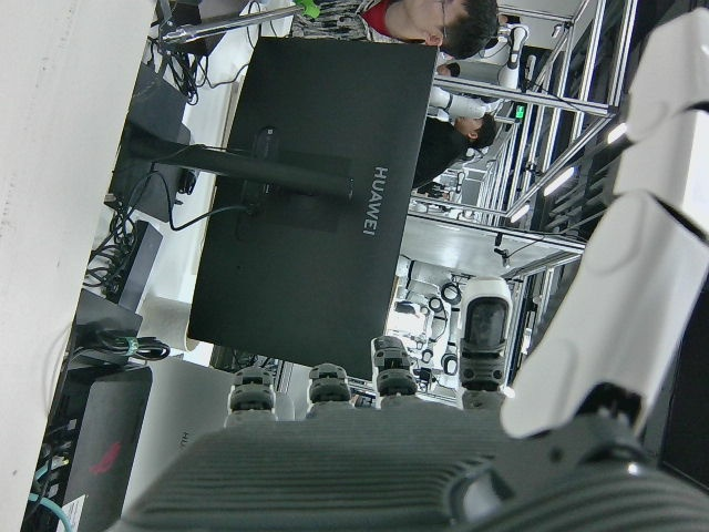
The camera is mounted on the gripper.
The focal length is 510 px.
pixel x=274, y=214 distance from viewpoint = 1.025 metres
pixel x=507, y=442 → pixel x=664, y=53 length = 0.080 metres
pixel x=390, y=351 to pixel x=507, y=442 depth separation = 0.155 metres
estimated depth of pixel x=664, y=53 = 0.099 metres
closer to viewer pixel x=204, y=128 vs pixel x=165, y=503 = pixel x=165, y=503
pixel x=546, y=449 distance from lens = 0.084 metres
